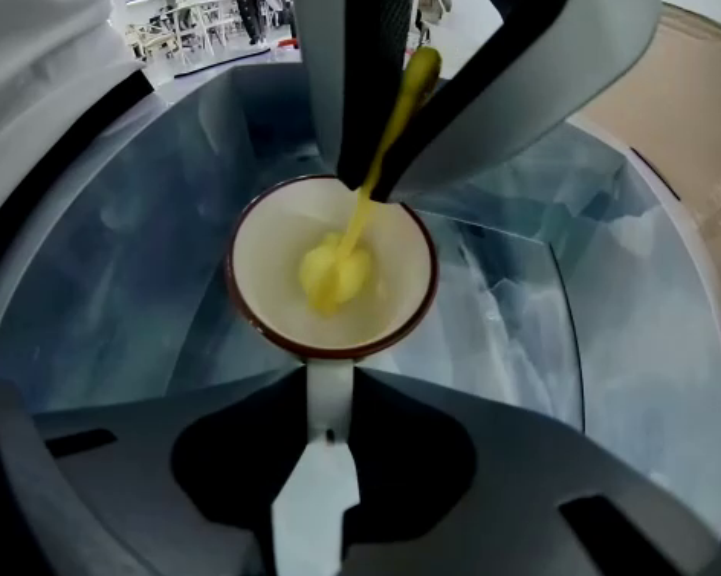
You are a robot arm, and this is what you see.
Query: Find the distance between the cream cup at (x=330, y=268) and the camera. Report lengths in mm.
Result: ~116 mm
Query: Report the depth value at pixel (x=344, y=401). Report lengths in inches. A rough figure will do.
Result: ~4 in
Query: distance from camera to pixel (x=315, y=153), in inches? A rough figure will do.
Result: ~7 in
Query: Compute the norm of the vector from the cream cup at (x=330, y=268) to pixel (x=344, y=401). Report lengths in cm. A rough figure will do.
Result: ~6 cm
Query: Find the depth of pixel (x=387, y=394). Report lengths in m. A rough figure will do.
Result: ~0.08 m
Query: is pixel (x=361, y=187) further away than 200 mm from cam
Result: no
